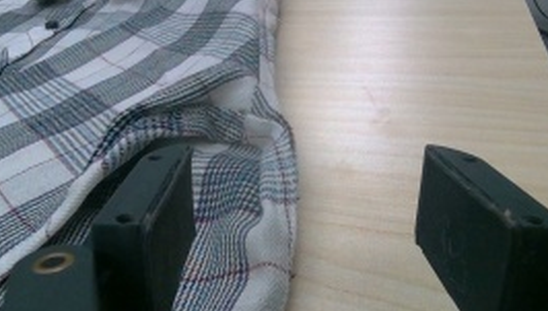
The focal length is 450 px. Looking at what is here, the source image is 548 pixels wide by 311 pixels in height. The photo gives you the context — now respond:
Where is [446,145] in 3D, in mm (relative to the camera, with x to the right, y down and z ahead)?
(77, -5, 202)

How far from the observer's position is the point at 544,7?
1.82 meters

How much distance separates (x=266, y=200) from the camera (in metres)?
0.17

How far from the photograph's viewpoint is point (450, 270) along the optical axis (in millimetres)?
89

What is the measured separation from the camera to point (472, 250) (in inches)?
3.18

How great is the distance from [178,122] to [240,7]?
0.366ft

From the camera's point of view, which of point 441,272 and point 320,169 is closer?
point 441,272

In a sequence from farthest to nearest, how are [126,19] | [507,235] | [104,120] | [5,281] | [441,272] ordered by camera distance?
[126,19], [104,120], [5,281], [441,272], [507,235]

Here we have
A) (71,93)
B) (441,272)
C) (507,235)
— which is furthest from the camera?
(71,93)

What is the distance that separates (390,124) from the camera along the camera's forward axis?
21.8 cm

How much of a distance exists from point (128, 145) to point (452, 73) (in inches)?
6.99

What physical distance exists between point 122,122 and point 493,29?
0.24 meters

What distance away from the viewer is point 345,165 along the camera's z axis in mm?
198

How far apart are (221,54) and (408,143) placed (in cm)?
10.7

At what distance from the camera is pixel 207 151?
20.2 cm

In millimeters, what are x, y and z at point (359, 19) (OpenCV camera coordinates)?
(62, -98, 323)

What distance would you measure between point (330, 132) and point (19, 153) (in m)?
0.15

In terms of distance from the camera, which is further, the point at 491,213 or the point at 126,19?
the point at 126,19

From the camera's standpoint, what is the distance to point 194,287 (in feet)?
0.49

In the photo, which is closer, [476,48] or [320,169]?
[320,169]

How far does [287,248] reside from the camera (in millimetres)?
155

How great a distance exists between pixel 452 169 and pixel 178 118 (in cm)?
13.7

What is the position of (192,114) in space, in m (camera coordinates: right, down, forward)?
(-0.037, -0.019, 0.204)
